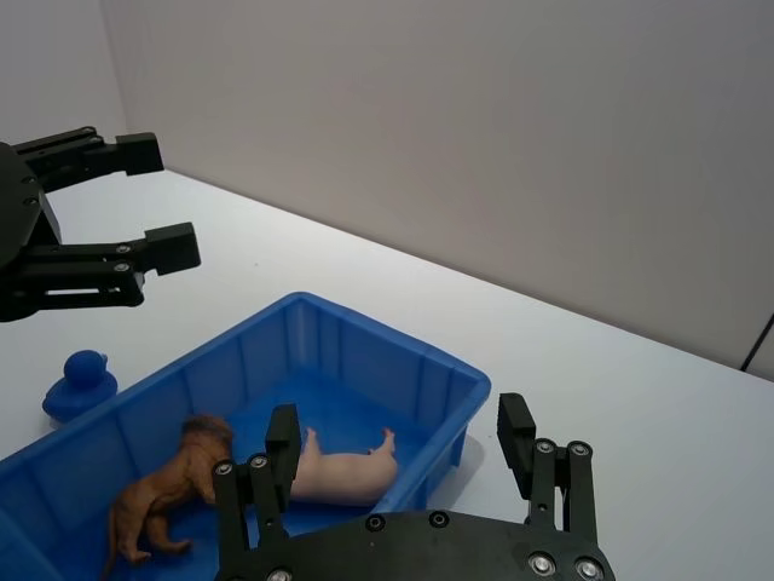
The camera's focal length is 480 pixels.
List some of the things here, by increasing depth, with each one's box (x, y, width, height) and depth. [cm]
brown lion toy: [102, 415, 131, 166]; 30.3 cm
pink pig toy: [291, 428, 107, 78]; 30.3 cm
blue rubber duck: [42, 350, 75, 74]; 35.0 cm
blue plastic bin: [0, 293, 490, 288]; 39.0 cm

